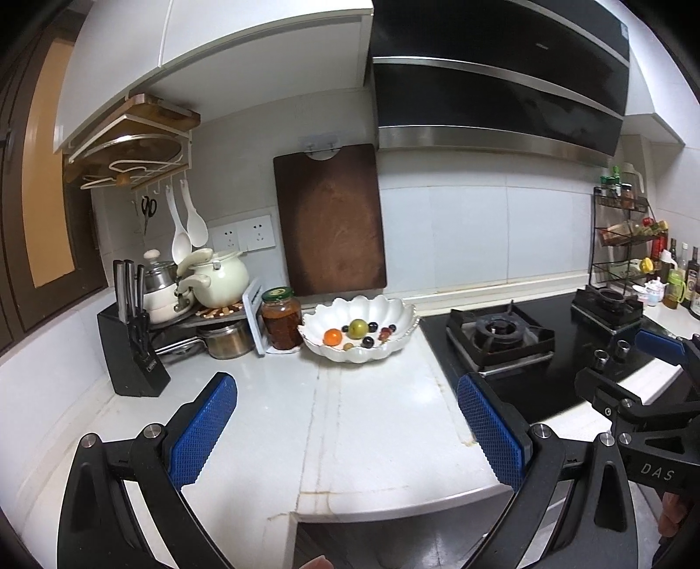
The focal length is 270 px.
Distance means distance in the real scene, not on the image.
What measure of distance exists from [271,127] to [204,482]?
80.9cm

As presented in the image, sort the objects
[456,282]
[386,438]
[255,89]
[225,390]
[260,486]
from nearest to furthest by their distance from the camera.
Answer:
[225,390], [260,486], [386,438], [255,89], [456,282]

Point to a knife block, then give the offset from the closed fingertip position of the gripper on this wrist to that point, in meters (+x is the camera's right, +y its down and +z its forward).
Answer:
(133, 351), offset (-0.477, 0.088, 0.322)

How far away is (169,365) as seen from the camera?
63.7 centimetres

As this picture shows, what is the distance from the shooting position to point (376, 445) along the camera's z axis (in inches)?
14.24

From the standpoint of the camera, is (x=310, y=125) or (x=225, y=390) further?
(x=310, y=125)

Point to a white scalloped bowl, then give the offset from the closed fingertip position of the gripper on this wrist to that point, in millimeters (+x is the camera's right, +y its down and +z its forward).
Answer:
(397,310), offset (134, 4, 576)

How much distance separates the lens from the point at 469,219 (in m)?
0.701

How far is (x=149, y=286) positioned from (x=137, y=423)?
351 mm

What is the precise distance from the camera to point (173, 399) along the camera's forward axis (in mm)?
494

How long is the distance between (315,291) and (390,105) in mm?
520

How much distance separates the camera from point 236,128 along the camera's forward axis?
23.79 inches

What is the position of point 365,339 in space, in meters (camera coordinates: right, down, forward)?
(0.043, 0.100, 0.614)

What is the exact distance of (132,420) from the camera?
0.411m

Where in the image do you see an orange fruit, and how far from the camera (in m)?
(332, 335), 0.639 m

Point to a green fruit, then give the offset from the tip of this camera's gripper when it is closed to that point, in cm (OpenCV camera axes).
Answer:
(356, 328), offset (2.5, 4.4, 51.8)

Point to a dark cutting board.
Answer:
(334, 221)

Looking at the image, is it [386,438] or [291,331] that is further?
[291,331]

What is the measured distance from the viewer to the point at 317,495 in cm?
28.4

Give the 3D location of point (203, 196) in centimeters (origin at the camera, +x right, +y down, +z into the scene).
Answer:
(-42.3, -29.4, 67.4)

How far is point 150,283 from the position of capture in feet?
1.872

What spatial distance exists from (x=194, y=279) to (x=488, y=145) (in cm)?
78.8
